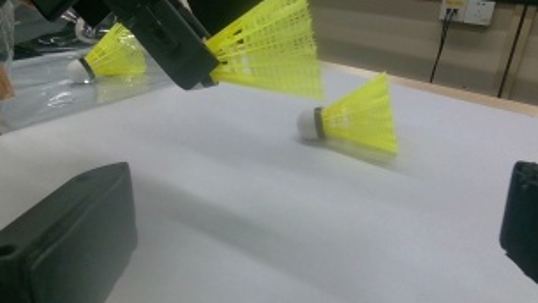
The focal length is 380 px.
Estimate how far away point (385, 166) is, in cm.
29.2
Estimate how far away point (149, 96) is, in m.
0.415
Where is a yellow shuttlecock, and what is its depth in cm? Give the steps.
Location: (263, 50)
Endpoints: (213, 53), (312, 36)
Span in the image = sqrt((312 - 213)^2 + (53 - 36)^2) = 100 px
Actual span: about 5.1 cm
Distance from the camera = focal length * actual span / span in the image = 380 * 5.1 / 100 = 19.4 cm
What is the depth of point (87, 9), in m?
0.223
